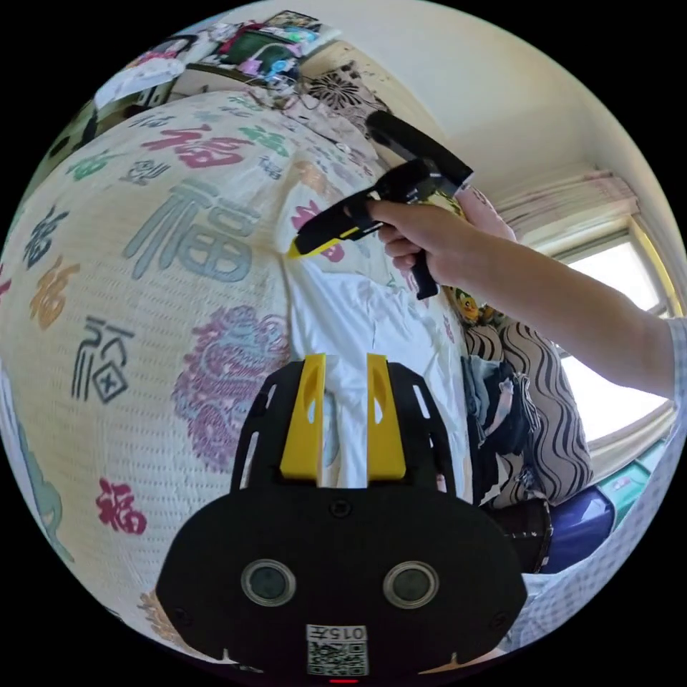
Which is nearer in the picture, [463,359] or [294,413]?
[294,413]

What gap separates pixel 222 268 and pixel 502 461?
42.78 inches

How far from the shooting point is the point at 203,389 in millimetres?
128

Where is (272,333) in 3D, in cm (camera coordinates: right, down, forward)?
(-7.1, -1.7, 18.5)

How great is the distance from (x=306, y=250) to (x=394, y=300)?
23.6 cm

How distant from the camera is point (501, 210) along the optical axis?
103.4 cm

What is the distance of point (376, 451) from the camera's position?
0.067 metres

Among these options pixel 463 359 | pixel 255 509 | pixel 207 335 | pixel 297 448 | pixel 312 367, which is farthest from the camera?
pixel 463 359

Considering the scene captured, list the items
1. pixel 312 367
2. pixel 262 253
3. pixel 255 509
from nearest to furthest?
1. pixel 255 509
2. pixel 312 367
3. pixel 262 253

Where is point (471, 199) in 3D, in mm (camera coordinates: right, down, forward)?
(723, -873, 819)

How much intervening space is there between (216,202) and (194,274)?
11.1 cm

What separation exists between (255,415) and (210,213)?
0.743 ft

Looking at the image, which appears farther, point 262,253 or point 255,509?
point 262,253

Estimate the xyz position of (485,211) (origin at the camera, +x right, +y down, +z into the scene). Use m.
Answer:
(0.744, -0.745, 0.760)

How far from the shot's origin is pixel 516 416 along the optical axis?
0.561m

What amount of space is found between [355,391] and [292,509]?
0.654 ft

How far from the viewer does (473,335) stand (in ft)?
2.985

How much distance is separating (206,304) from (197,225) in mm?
95

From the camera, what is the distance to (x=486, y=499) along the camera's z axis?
0.551 m

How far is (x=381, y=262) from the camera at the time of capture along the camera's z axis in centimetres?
40.6

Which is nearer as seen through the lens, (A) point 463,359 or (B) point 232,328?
(B) point 232,328

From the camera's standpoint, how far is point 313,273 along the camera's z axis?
0.249 metres

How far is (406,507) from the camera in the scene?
0.148 ft
